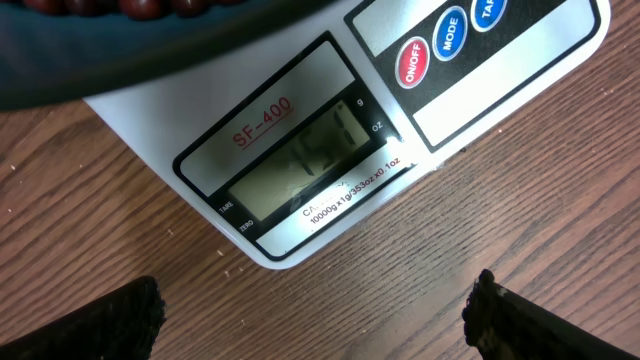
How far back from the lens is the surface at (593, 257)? 6.0 in
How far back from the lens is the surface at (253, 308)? 6.1 in
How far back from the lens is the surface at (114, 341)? 3.0 in
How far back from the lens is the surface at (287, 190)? 4.6 in
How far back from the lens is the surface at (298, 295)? 6.0 in
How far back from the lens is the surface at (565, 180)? 5.5 in
